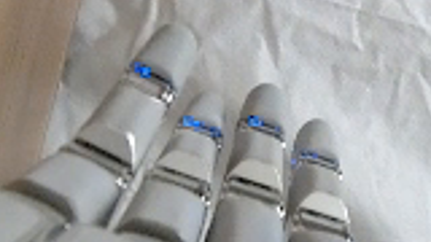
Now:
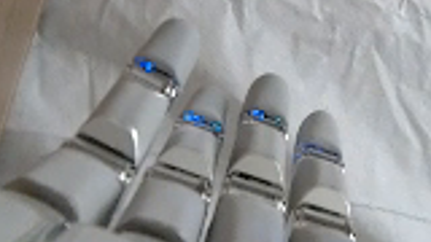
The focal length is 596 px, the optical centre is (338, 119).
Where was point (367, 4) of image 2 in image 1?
[412, 27]
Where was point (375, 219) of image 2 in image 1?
out of view
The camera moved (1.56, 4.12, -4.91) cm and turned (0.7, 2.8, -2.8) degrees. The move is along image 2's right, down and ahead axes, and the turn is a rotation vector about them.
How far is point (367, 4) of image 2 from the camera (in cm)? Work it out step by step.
Same point in image 1: (412, 27)
Lens distortion: small, but non-square pixels can throw off triangulation
Depth ~ 64.8 cm
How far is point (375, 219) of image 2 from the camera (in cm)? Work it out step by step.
Same point in image 1: out of view, so can't triangulate
Depth ~ 63.8 cm
